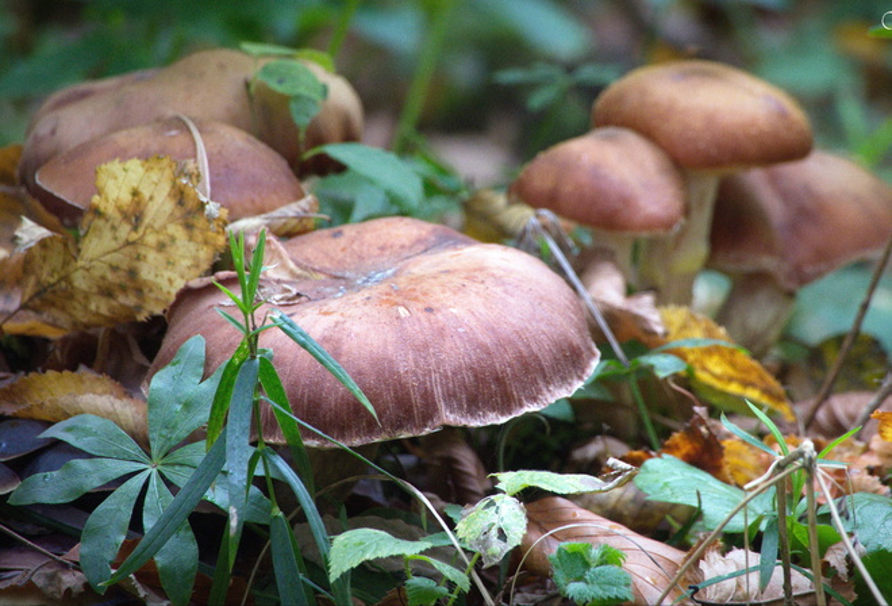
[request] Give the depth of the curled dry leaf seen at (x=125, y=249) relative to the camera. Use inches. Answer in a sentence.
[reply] Relative to the camera, the curled dry leaf seen at (x=125, y=249) sits at a depth of 11.9 in.
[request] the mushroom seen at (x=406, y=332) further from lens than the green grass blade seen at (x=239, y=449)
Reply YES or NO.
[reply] YES
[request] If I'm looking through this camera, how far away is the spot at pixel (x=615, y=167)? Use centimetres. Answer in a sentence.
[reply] Looking through the camera, the spot at pixel (x=615, y=167) is about 37.4 cm away.
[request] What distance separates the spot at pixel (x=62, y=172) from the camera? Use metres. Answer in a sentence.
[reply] The estimated depth of the spot at pixel (x=62, y=172) from the camera is 0.320 m.
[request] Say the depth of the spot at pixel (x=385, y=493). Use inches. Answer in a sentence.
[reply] The z-distance from the camera to the spot at pixel (x=385, y=493) is 12.4 in.
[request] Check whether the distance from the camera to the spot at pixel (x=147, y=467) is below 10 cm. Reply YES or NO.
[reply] NO
